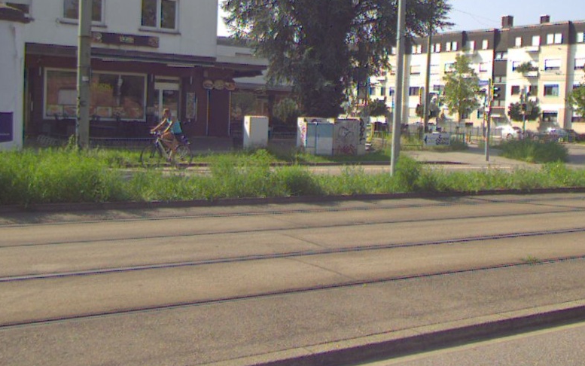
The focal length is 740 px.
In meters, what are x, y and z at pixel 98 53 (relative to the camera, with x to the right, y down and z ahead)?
(-8.23, -5.24, 30.79)

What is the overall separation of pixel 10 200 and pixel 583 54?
79948 mm

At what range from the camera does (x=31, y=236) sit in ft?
27.4

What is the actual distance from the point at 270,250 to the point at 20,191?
439cm

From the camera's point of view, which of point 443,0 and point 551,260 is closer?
point 551,260

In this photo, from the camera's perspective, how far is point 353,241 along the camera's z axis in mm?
8849

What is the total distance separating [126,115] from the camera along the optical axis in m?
31.8

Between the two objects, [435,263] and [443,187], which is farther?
[443,187]

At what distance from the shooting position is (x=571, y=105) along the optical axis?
7310cm

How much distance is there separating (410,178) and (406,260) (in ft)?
24.5

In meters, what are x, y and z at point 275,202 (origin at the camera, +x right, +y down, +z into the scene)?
(-0.28, 0.31, 12.13)

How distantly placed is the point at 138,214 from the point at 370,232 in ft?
10.6

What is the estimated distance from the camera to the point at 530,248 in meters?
8.93

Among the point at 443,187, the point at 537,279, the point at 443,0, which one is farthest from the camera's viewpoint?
the point at 443,0

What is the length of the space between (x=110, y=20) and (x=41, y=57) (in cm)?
326

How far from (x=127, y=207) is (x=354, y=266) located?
4533mm

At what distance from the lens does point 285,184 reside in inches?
526

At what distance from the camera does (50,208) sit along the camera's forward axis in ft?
33.6

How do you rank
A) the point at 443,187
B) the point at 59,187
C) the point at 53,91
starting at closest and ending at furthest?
the point at 59,187 < the point at 443,187 < the point at 53,91

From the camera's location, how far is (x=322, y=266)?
7.38m

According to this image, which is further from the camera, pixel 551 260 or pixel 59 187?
pixel 59 187

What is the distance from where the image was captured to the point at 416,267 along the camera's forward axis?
300 inches

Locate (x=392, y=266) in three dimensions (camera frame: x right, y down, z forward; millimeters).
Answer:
(1007, 808, 7660)
